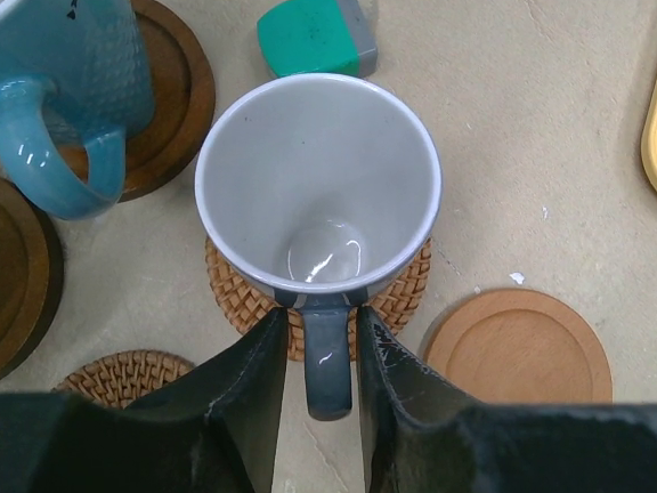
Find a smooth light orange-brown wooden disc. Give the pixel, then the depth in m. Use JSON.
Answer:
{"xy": [518, 347], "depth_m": 0.205}

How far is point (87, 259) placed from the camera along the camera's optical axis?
0.217 meters

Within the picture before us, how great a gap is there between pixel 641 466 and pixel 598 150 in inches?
9.44

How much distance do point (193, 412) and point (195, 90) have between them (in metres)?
0.189

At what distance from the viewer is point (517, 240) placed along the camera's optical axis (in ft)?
0.718

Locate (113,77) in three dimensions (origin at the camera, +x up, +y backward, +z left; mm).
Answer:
(62, -163, 78)

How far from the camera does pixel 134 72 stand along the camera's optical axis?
0.177 m

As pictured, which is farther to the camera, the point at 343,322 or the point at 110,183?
the point at 110,183

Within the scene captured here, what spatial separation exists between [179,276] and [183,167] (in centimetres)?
5.4

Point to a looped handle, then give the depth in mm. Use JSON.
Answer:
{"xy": [19, 136], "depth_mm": 126}

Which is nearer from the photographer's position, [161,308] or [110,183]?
[110,183]

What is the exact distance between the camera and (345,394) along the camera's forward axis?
0.440ft

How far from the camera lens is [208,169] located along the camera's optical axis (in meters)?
0.121

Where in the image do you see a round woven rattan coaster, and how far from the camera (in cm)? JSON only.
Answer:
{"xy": [407, 293], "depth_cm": 21.0}

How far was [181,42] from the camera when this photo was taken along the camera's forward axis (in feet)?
0.728

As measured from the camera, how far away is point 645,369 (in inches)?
8.25

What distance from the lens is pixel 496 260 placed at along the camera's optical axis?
21.7cm

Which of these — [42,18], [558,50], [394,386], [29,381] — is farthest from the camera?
[558,50]

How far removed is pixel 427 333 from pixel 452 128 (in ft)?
0.347

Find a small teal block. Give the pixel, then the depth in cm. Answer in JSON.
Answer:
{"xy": [316, 33], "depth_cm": 21.2}

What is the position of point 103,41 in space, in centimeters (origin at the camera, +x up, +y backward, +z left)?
(6.8, -14.8, 7.4)
